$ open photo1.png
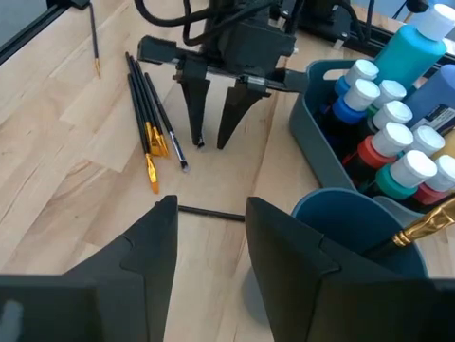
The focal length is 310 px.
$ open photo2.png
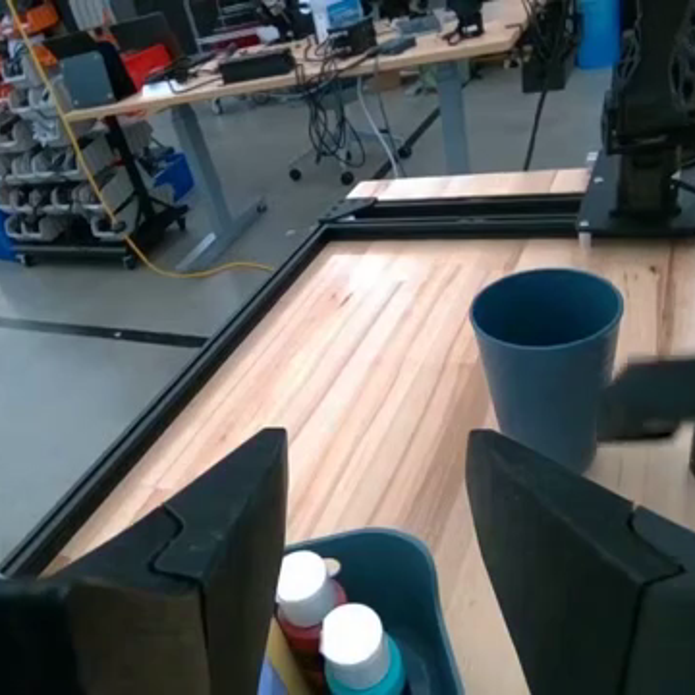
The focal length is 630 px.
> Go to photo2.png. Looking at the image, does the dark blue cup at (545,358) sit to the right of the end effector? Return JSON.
{"estimate": true}
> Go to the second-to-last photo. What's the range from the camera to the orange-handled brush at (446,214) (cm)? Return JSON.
{"estimate_cm": 16.5}
